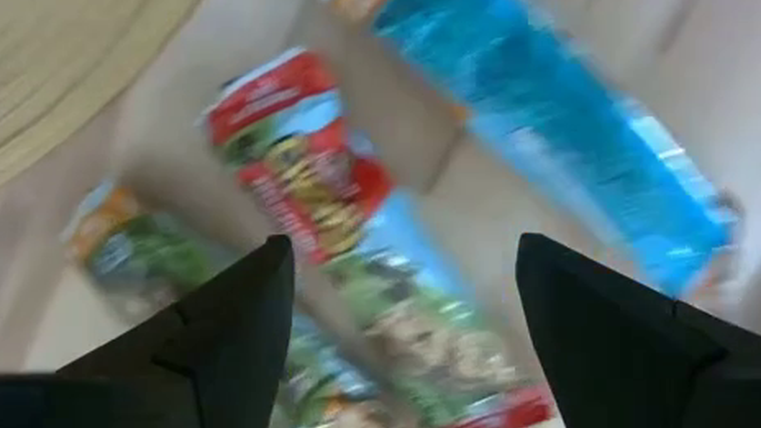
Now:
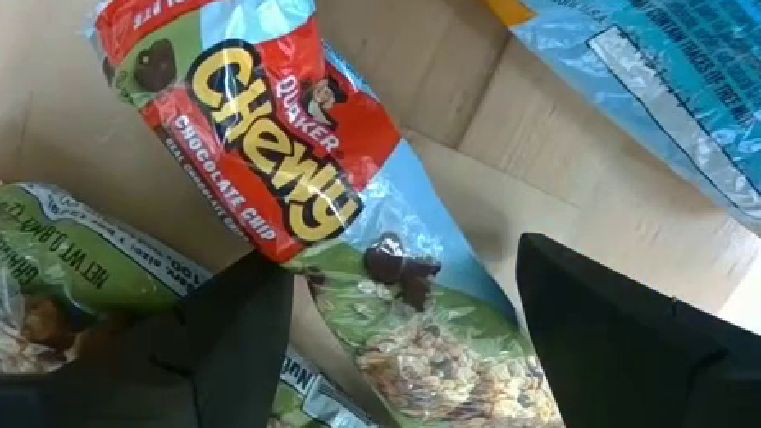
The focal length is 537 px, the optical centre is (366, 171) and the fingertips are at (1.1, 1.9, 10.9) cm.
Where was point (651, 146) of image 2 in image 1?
[554, 196]
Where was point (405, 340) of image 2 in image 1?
[396, 319]
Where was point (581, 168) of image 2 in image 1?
[512, 206]
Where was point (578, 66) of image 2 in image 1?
[505, 147]
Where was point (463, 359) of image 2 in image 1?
[436, 333]
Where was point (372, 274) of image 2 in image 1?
[376, 274]
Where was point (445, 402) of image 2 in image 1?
[424, 364]
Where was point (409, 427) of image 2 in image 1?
[398, 382]
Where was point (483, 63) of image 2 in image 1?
[446, 139]
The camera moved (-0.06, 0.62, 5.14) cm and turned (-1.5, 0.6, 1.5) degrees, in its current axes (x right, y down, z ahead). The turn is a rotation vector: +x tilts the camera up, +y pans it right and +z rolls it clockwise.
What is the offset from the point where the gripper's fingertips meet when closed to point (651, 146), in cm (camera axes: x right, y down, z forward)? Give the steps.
In image 1: (554, 196)
Lens distortion: small
Corrected for the turn = (554, 196) rotated by (1.5, -0.6, -1.5) degrees = (548, 177)
Parallax in x = 548 - 651 = -103 px
Pixels from centre = 548 - 366 = 182 px
Depth = (focal length * move right - pixels from centre * move ahead) / parallax = (537 * (-0.06) - 182 * 5.14) / (-103) = (-32.22 - 935.48) / (-103) = -967.7 / (-103) = 9.4 cm
Right of the camera = (x - centre x) * depth / focal length = (651 - 366) * 9.4 / 537 = 5.0 cm
Down from the camera = (y - centre y) * depth / focal length = (146 - 171) * 9.4 / 537 = -0.4 cm
From the fingertips = (right, down, depth) - fingertips = (5.0, -0.4, 9.4) - (1.1, 1.9, 10.9) = (3.9, -2.3, -1.5) cm
Between the fingers? no
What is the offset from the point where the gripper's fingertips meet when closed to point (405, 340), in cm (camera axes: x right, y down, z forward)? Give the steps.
In image 1: (396, 319)
Lens distortion: small
Corrected for the turn = (396, 319) rotated by (1.5, -0.6, -1.5) degrees = (394, 303)
Parallax in y = 303 - 340 = -37 px
Pixels from centre = 303 - 171 = 132 px
Depth = (focal length * move down - pixels from centre * move ahead) / parallax = (537 * 0.62 - 132 * 5.14) / (-37) = (332.94 - 678.48) / (-37) = -345.54 / (-37) = 9.3 cm
Right of the camera = (x - centre x) * depth / focal length = (405 - 366) * 9.3 / 537 = 0.7 cm
Down from the camera = (y - centre y) * depth / focal length = (340 - 171) * 9.3 / 537 = 2.9 cm
From the fingertips = (right, down, depth) - fingertips = (0.7, 2.9, 9.3) - (1.1, 1.9, 10.9) = (-0.4, 1.0, -1.6) cm
Between the fingers? yes
